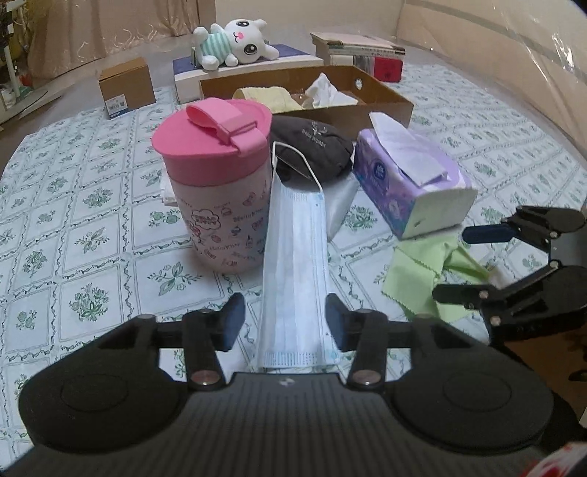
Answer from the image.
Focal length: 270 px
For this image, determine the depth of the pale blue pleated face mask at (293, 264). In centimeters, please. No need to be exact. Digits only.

24

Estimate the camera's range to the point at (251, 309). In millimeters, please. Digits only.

233

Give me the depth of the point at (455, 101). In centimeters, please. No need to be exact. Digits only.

61

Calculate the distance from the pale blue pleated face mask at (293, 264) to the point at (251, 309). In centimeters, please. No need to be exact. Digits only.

5

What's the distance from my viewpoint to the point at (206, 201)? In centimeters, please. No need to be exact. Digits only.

19

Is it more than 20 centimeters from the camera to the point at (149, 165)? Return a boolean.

true

